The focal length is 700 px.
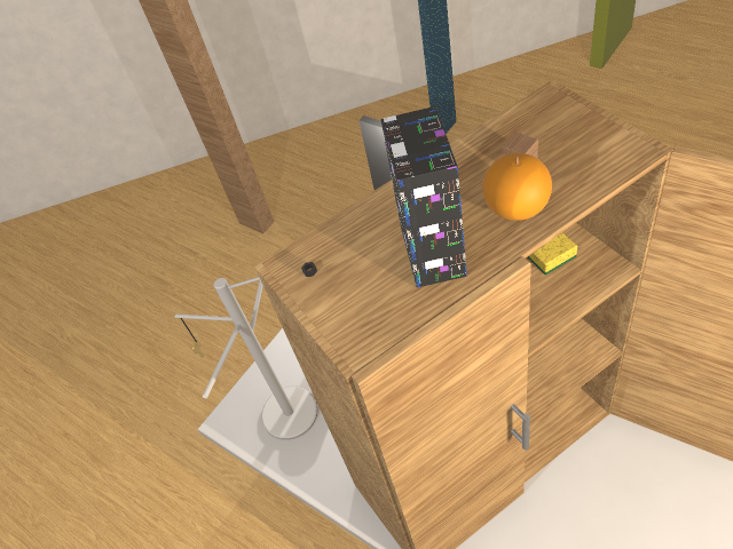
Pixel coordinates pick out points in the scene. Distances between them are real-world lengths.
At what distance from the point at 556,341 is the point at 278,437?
63.1 cm

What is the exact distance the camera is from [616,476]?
53.26 inches

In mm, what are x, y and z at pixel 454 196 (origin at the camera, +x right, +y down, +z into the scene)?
(89, -79, 705)

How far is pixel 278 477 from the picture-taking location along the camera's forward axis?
4.811 feet

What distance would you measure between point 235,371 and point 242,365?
0.04 m

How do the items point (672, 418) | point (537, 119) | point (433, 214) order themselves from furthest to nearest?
point (672, 418) > point (537, 119) > point (433, 214)

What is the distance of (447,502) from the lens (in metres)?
1.13

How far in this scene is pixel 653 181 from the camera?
928mm

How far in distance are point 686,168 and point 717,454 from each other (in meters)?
0.71

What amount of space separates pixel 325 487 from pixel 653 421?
669mm

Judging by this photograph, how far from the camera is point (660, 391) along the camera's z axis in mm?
1281

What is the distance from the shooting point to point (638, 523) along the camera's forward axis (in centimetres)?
129.3

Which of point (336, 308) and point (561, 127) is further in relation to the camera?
point (561, 127)

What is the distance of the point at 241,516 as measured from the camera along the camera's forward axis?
93.48 inches

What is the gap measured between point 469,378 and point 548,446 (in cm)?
59.6

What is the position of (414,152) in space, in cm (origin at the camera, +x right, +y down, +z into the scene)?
(4.8, -12.2, 69.7)

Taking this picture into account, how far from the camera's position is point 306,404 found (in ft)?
5.08

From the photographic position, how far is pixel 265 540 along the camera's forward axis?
2.31 meters

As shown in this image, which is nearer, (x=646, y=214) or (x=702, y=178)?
(x=702, y=178)

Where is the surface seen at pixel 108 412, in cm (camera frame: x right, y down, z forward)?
(-101.2, 54.1, 272.6)

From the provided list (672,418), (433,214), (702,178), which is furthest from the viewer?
(672,418)

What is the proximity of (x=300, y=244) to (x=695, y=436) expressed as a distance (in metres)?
0.91
